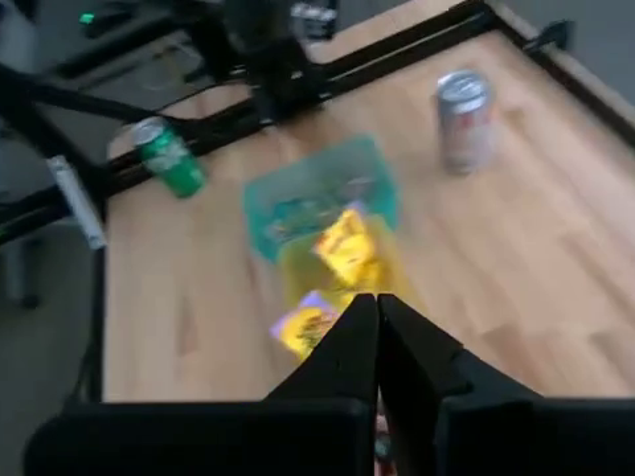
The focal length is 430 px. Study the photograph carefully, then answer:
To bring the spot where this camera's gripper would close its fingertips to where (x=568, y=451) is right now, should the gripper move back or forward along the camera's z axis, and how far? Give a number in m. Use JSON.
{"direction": "back", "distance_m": 0.074}

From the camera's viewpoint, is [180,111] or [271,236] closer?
[271,236]

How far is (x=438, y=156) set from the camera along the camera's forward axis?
59.6cm

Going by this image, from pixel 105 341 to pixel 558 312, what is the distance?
566 millimetres

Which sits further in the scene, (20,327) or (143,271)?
(20,327)

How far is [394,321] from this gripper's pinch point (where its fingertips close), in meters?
0.022

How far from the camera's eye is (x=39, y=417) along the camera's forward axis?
5.291 feet

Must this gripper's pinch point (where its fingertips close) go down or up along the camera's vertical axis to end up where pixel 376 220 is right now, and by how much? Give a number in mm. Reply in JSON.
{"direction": "up", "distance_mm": 39}

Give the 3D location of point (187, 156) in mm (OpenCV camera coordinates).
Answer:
(-196, -123, 655)

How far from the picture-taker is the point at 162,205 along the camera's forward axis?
71.3 centimetres

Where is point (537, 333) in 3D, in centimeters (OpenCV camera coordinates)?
(22.7, 9.9, 42.7)

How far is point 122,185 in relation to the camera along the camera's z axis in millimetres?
763

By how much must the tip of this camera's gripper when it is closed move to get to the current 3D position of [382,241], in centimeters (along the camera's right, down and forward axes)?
(5.9, -1.5, 38.3)

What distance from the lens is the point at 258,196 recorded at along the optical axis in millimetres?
592

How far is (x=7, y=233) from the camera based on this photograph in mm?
786

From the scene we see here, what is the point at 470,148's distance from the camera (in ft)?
1.717

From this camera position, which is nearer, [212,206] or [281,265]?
[281,265]

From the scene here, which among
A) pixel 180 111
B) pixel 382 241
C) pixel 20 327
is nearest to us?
pixel 382 241

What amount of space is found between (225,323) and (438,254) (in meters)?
0.280

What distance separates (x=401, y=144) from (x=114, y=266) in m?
0.473

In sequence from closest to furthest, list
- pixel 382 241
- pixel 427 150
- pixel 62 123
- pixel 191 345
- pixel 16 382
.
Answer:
1. pixel 382 241
2. pixel 191 345
3. pixel 427 150
4. pixel 62 123
5. pixel 16 382

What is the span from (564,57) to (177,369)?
693 millimetres

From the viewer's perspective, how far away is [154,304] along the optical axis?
602mm

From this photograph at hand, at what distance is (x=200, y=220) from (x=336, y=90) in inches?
12.42

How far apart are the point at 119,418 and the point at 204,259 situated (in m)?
0.602

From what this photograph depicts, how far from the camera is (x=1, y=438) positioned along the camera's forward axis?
161.1cm

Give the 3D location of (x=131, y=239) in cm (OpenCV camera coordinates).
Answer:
(-29.2, 0.3, 68.8)
